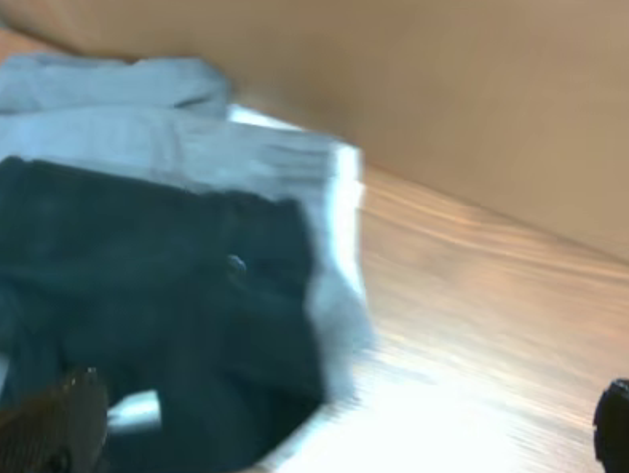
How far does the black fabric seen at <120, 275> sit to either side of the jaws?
Left 5.3 inches

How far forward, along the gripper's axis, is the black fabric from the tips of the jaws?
Around 7.1 inches

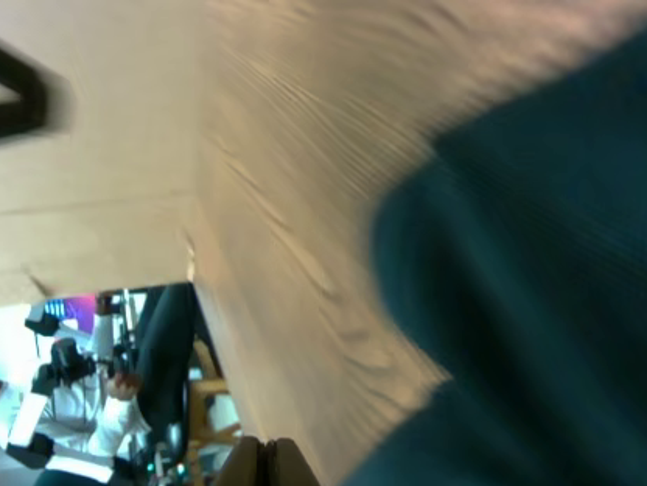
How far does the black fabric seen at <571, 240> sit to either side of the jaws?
Right 3.4 inches

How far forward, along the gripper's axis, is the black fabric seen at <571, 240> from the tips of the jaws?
Around 2.4 inches

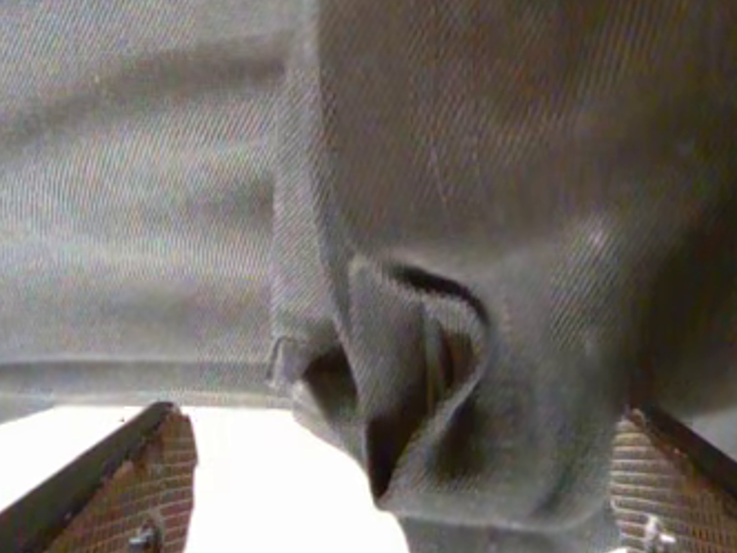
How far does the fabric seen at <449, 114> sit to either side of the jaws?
Right 0.3 inches

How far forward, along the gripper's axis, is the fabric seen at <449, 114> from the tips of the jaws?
Around 1.1 inches

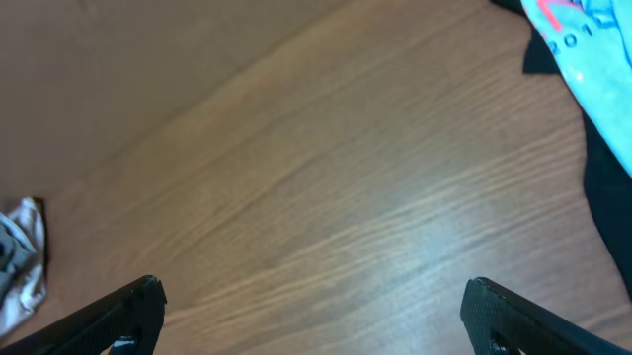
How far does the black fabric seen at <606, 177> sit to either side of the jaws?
Right 10.6 inches

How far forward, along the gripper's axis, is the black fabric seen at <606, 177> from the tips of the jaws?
Around 7.7 inches

